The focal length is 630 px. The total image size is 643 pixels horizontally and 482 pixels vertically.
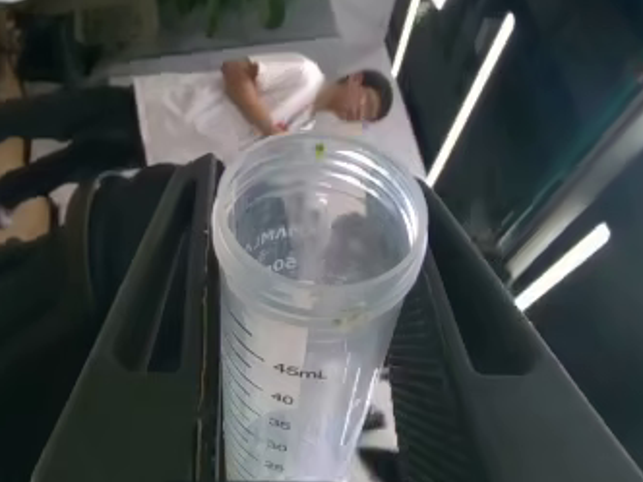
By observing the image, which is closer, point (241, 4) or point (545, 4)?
point (241, 4)

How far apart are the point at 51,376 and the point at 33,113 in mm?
1697

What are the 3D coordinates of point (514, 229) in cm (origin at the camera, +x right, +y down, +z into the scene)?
(132.8, -8.7, 458.0)

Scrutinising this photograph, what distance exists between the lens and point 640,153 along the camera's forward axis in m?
3.91

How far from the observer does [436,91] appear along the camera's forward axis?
18.082ft

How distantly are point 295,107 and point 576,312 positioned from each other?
3127 mm

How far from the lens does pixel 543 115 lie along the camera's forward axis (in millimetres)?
4438

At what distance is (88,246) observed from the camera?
0.66 m

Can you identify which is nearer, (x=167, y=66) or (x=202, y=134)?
(x=202, y=134)

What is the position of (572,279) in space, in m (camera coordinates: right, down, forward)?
(1.696, 0.259, 4.537)

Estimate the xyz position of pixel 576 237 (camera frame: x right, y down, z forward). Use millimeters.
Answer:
(1697, -32, 4458)

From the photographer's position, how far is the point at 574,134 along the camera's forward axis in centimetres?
419.6

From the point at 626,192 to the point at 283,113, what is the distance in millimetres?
2742

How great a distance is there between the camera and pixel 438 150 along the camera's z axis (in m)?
5.55

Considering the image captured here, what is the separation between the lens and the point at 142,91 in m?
2.08

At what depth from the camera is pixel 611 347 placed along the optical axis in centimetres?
430.8

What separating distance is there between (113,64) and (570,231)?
3238mm

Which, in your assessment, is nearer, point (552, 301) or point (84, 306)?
point (84, 306)

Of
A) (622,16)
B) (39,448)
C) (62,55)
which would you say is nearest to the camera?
(39,448)

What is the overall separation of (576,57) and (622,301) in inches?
61.31

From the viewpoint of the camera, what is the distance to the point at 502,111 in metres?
4.81

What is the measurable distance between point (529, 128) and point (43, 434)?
174.40 inches

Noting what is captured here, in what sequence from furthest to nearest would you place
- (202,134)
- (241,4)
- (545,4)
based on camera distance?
(545,4)
(241,4)
(202,134)
